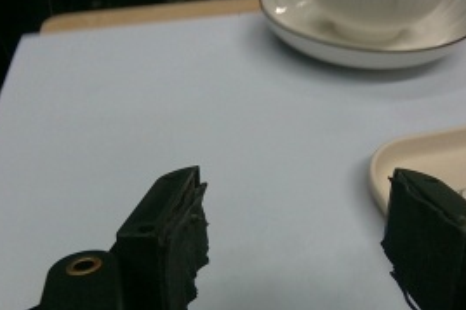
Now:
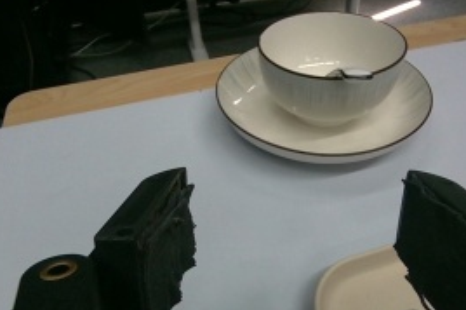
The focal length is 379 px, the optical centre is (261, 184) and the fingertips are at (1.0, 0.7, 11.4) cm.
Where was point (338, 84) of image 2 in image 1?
out of view
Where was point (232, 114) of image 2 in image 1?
[277, 22]
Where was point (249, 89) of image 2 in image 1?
[295, 6]
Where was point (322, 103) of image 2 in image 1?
[374, 2]
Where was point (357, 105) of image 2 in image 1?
[409, 6]
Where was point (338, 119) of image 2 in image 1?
[389, 28]
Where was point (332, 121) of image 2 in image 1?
[383, 30]
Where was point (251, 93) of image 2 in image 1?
[294, 10]
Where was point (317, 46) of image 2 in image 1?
out of view
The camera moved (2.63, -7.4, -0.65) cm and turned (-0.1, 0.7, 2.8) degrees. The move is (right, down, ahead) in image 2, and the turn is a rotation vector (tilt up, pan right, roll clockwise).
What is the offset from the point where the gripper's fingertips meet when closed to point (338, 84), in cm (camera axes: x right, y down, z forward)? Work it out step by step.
In image 1: out of view, so can't triangulate
Estimated depth ≈ 25.8 cm
Right of the camera = (x - centre x) × depth / focal length = (338 - 261) × 25.8 / 379 = 5.2 cm
Down from the camera = (y - centre y) × depth / focal length = (84 - 184) × 25.8 / 379 = -6.8 cm
Offset = (right, down, depth) - fingertips = (5.2, -6.8, 25.8) - (1.0, 0.7, 11.4) = (4.2, -7.5, 14.4) cm
If I closed now, would that point be between the fingertips? no
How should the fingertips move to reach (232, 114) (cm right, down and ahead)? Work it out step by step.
In image 1: (277, 22)
Lens distortion: small
With the camera's turn undone = (277, 22) rotated by (0.1, -0.7, -2.8) degrees = (264, 21)
Disparity in y = 21 - 114 = -93 px
Pixels from centre = 21 - 184 = -163 px
Depth = (focal length × move down - pixels from centre × move ahead) / disparity = (379 × (-7.4) - (-163) × (-0.65)) / (-93) = (-2804.6 - 105.95) / (-93) = -2910.55 / (-93) = 31.3 cm
Right of the camera = (x - centre x) × depth / focal length = (232 - 261) × 31.3 / 379 = -2.4 cm
Down from the camera = (y - centre y) × depth / focal length = (114 - 184) × 31.3 / 379 = -5.8 cm
Offset = (right, down, depth) - fingertips = (-2.4, -5.8, 31.3) - (1.0, 0.7, 11.4) = (-3.4, -6.5, 19.9) cm
If I closed now, would that point be between the fingertips? no
